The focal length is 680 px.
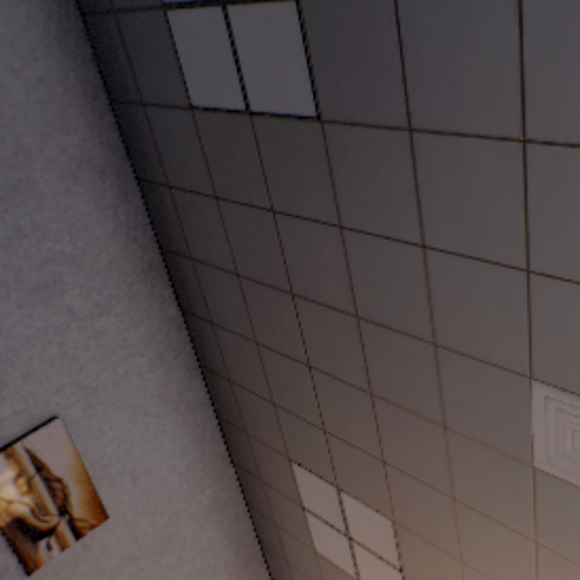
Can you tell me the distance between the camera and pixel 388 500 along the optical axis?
13.3ft

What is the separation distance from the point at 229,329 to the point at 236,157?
54.2 inches

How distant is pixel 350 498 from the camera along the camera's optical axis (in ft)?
14.5

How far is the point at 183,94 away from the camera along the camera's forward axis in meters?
3.71

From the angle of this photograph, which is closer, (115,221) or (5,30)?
(5,30)

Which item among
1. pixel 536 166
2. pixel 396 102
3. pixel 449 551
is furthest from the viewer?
pixel 449 551

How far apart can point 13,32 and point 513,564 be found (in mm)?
3936

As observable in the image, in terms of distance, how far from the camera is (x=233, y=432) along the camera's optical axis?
5.40 m

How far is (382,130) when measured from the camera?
2.74 metres

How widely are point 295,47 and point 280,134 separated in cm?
45

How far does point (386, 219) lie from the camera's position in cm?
295

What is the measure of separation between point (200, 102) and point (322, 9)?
1109mm

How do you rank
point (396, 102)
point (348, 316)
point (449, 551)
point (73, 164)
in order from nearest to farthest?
point (396, 102) → point (348, 316) → point (449, 551) → point (73, 164)

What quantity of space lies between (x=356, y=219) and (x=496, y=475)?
1.41 meters

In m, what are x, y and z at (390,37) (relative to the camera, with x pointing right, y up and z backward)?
(0.38, 0.92, -2.51)

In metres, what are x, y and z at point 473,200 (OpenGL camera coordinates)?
(0.71, 0.34, -2.54)

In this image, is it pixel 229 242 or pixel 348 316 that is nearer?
pixel 348 316

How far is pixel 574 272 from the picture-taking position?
2337 mm

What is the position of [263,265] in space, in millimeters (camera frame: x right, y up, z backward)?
(-129, 131, -3899)

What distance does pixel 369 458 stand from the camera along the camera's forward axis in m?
4.00

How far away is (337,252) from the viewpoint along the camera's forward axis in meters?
3.33

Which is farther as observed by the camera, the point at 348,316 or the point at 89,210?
the point at 89,210

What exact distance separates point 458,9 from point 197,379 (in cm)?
369
